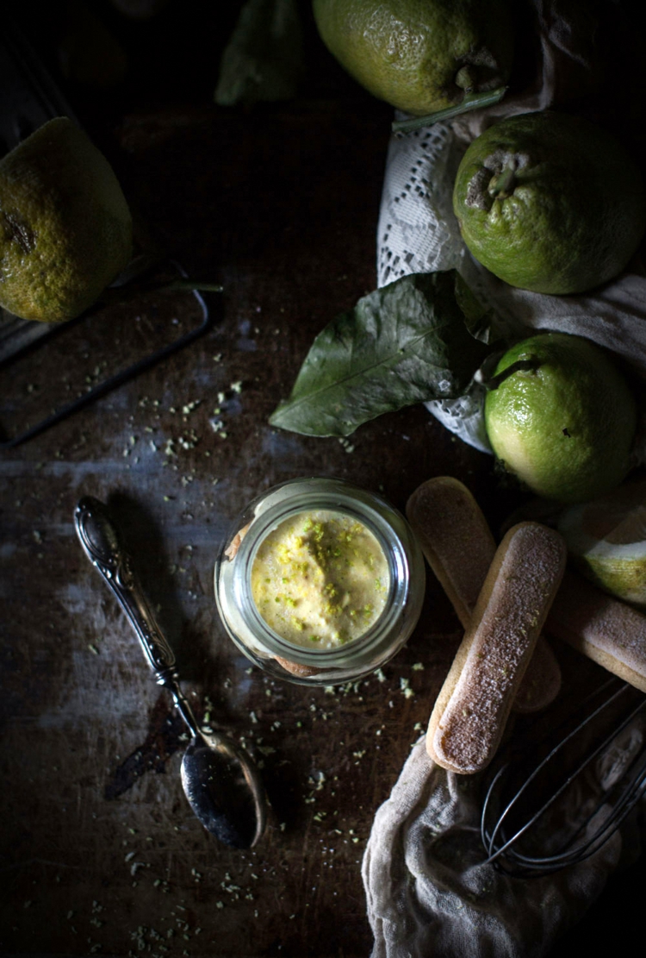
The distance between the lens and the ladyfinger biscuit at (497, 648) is 32.1 cm.
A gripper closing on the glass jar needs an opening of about 7.2 cm.
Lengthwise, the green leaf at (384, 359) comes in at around 7.8 cm.
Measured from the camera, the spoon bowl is 34.7 cm away.
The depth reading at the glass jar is 31.2 cm.
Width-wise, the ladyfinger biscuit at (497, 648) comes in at 2.4 cm.
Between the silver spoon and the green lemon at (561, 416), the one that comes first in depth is the green lemon.
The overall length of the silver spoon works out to 15.0 cm.
